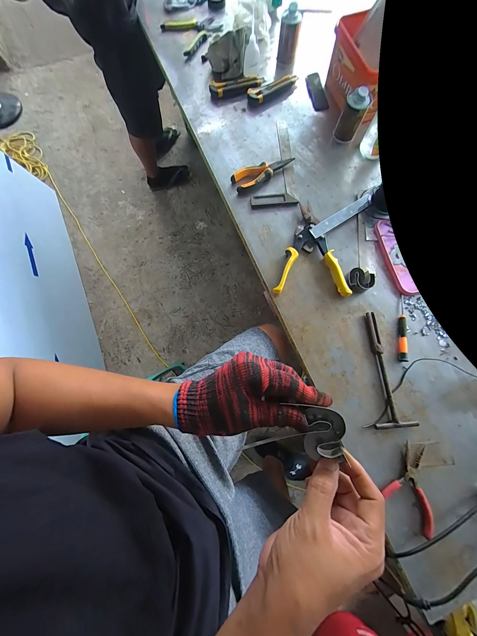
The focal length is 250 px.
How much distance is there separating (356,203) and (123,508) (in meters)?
0.697

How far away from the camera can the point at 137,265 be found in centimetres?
136.0

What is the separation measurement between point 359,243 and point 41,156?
77.23 inches

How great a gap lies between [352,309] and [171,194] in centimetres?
134.6

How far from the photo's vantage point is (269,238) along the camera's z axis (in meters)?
0.568

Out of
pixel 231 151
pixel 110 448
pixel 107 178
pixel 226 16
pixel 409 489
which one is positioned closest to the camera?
pixel 110 448

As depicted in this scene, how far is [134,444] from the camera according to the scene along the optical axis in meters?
0.394

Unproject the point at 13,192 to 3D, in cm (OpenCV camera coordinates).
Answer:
(-104.3, -58.4, 114.1)

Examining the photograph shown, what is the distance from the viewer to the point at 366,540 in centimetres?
20.8

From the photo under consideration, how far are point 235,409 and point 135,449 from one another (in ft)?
0.807

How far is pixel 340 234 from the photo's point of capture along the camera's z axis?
22.18 inches

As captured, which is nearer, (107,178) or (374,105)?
(374,105)

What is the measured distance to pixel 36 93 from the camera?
1.575 meters

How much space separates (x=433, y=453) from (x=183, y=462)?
454 mm

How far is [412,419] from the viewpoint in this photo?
0.468 m

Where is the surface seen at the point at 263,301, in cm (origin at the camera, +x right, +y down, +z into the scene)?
(13.5, -8.8, 130.5)

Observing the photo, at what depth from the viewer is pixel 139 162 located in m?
1.516

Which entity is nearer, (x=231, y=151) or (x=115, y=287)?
(x=231, y=151)

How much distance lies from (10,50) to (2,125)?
1.757 ft

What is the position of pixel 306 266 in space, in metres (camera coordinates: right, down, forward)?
(0.151, -0.115, 0.545)

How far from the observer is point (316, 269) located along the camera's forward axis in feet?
1.786

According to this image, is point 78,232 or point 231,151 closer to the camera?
point 231,151

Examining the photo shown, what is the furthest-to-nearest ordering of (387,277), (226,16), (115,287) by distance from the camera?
1. (115,287)
2. (226,16)
3. (387,277)
